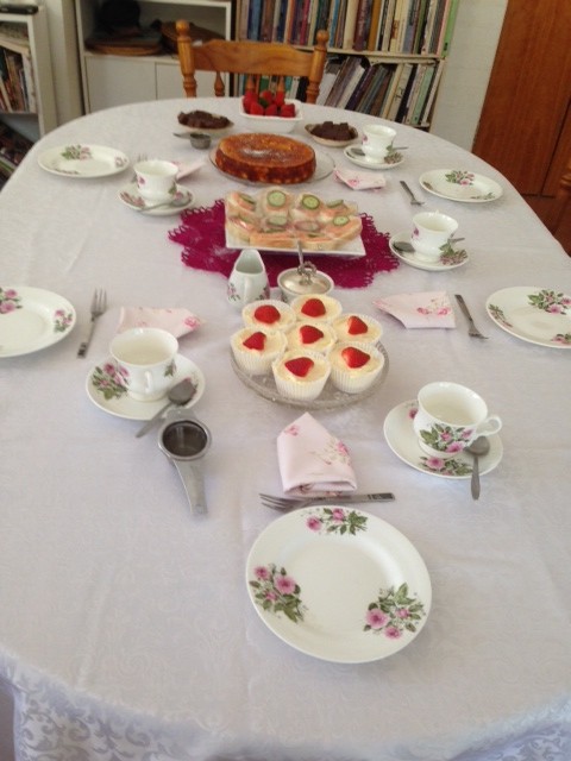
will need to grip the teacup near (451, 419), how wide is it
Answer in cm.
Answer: 9.0 cm.
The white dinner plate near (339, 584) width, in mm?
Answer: 203 mm.
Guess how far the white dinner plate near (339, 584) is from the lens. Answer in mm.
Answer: 1120 mm.
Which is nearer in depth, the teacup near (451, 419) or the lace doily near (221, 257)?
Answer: The teacup.
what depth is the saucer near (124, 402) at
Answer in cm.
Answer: 130.1 cm.
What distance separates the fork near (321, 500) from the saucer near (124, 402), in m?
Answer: 0.289 m.
